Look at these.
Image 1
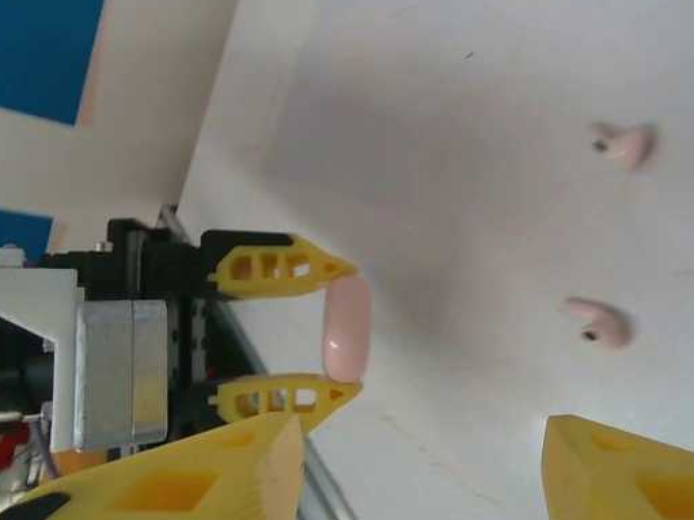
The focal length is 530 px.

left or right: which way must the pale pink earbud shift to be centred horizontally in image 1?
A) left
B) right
A
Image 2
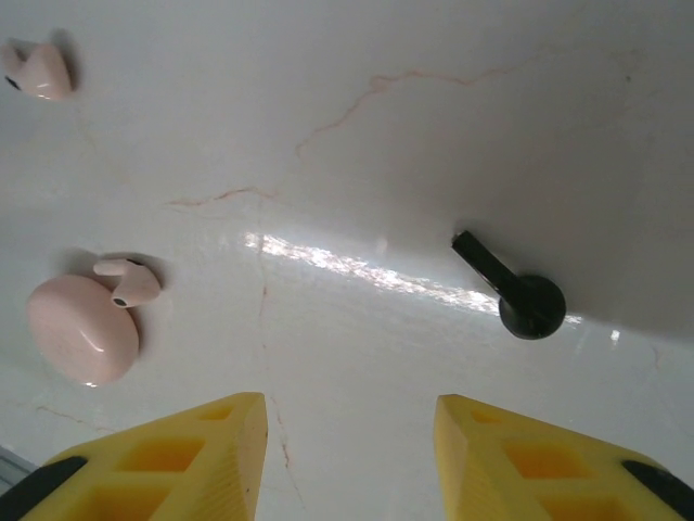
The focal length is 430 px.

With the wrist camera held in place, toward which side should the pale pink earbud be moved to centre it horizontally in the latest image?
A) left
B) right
B
